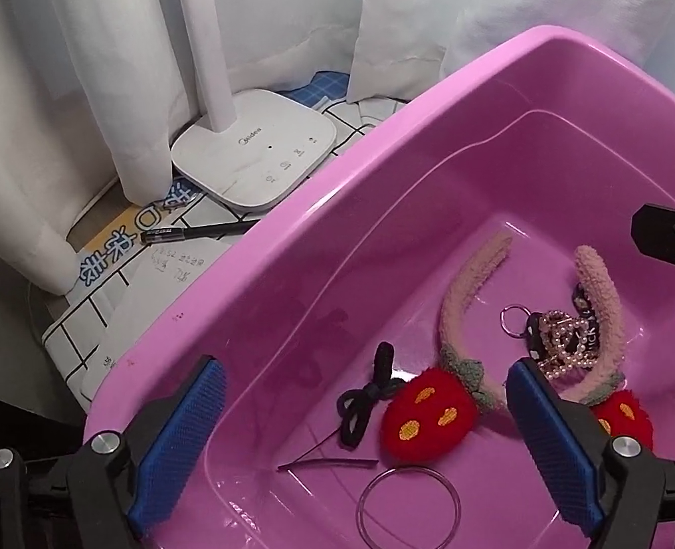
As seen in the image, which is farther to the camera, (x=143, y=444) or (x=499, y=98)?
(x=499, y=98)

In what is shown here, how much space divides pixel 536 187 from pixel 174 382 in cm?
30.8

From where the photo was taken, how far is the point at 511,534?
9.06 inches

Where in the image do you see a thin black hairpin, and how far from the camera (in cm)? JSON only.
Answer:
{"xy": [347, 461], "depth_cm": 26.1}

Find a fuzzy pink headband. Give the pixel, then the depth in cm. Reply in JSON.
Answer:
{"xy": [457, 300], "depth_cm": 29.2}

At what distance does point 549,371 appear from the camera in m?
0.261

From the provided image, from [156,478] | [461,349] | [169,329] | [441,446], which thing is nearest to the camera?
[156,478]

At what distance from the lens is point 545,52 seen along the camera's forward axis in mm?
202

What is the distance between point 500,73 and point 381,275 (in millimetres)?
127

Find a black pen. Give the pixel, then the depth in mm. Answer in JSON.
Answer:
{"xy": [193, 232], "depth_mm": 349}

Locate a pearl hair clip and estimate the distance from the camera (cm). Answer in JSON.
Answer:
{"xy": [567, 345], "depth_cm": 26.7}

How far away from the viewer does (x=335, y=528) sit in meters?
0.240

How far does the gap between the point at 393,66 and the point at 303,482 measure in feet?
1.225

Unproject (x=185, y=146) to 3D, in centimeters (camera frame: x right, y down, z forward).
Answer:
(-15.6, -12.7, 37.9)

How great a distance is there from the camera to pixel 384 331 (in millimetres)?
297

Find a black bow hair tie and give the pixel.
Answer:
(360, 399)

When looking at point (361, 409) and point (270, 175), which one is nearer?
point (361, 409)

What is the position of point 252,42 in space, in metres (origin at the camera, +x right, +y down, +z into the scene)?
(-0.085, -0.221, 0.340)

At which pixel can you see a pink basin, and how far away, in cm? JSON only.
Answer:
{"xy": [300, 205], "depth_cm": 13.5}

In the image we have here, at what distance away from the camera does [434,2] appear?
0.297 meters

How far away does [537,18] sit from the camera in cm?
21.0

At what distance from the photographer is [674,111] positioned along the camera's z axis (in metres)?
0.182

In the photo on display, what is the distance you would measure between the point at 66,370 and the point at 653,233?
402 millimetres
